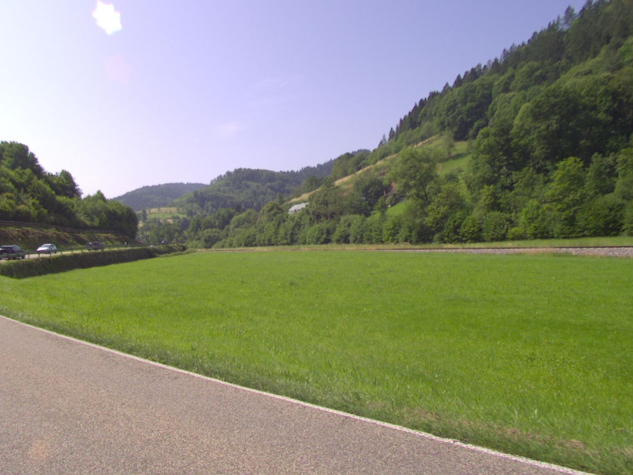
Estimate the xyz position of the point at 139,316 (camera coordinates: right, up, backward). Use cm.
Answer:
(-669, -290, -1698)

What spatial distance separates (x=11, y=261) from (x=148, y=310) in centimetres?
3390

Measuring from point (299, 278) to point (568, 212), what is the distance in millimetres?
67907

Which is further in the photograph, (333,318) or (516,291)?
(516,291)

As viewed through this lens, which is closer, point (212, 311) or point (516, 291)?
point (212, 311)

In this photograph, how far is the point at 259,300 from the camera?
2347 cm

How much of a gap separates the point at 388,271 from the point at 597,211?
202ft

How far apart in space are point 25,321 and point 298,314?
427 inches

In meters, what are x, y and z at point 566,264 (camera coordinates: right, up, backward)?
(15.44, -1.63, -31.44)

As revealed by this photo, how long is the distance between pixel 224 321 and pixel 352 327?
4.28 m

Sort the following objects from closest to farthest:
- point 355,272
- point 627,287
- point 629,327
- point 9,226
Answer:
1. point 629,327
2. point 627,287
3. point 355,272
4. point 9,226

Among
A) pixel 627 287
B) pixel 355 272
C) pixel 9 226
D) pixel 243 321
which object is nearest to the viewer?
pixel 243 321

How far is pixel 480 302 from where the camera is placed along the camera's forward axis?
1955 centimetres

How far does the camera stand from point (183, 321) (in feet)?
53.1

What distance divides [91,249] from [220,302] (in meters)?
60.0

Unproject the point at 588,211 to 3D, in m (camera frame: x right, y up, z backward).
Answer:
(44.06, 4.04, -83.05)

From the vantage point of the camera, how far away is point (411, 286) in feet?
86.5

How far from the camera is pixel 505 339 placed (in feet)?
41.8

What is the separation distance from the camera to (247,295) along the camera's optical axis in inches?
1011

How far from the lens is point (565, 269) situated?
30106mm

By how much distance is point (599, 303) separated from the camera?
59.9 ft

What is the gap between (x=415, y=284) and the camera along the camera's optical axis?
88.2ft

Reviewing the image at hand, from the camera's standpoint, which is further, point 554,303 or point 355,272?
point 355,272
